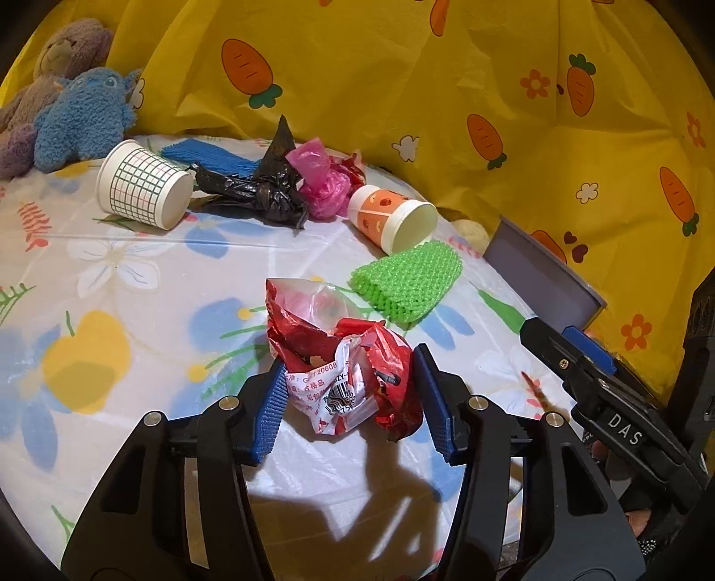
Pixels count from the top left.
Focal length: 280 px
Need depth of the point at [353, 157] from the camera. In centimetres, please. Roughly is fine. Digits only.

32

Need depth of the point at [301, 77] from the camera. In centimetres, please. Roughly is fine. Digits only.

39

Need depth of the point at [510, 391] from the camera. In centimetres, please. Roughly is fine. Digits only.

19

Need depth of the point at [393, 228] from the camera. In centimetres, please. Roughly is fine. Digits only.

25

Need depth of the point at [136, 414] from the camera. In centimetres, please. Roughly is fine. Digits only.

8

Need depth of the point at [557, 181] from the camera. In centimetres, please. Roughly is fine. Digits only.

52

